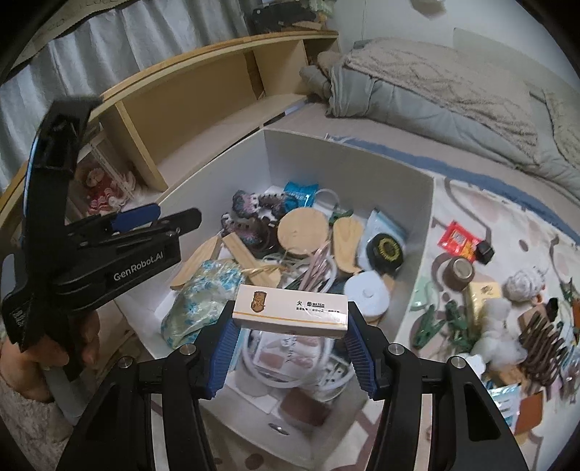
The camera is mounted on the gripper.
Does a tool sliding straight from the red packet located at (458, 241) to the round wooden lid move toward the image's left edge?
yes
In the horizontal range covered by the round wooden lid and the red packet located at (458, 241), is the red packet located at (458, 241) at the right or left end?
right
